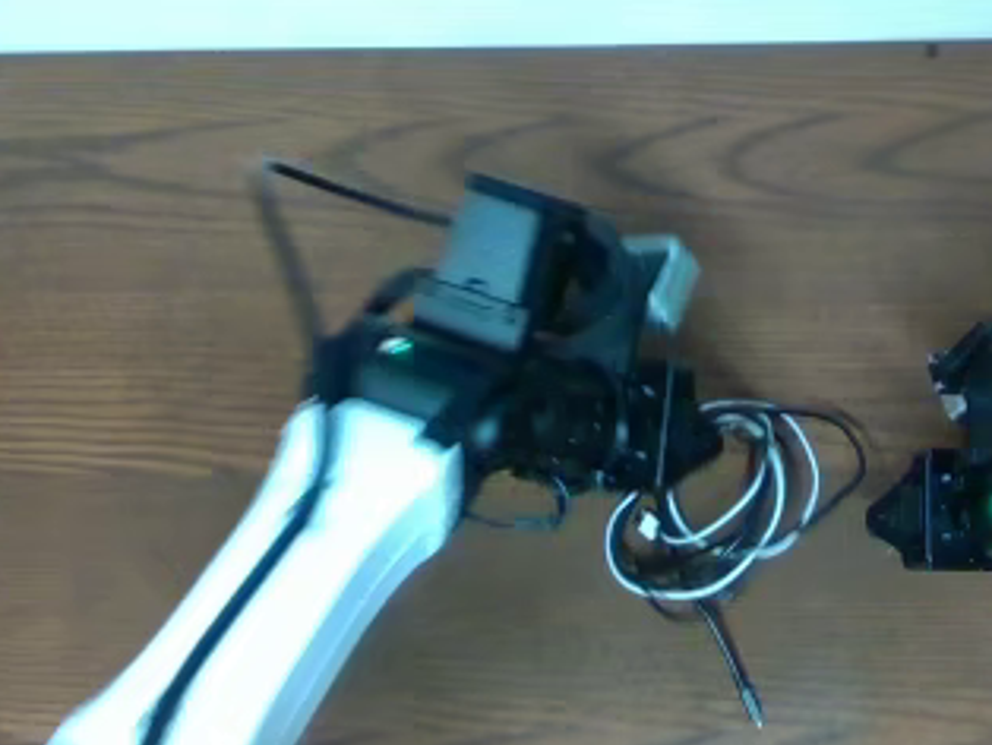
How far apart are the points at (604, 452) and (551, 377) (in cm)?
5.2
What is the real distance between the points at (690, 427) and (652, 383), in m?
0.08
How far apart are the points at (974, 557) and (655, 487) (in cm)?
20.4
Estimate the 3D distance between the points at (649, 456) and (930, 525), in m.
0.17
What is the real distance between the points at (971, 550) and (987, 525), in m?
0.02
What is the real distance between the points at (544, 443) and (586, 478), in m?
0.06
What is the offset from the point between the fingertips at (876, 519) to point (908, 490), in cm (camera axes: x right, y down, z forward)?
1.1, -1.5, -4.3
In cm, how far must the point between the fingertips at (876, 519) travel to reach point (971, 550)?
10.3
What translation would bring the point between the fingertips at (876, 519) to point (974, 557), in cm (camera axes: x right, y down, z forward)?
3.7, 2.4, -9.3
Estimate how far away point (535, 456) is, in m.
0.68
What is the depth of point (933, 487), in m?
0.78
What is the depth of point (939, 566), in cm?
78.6
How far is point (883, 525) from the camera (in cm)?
86.8
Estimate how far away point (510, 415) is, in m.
0.59
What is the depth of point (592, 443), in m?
0.69
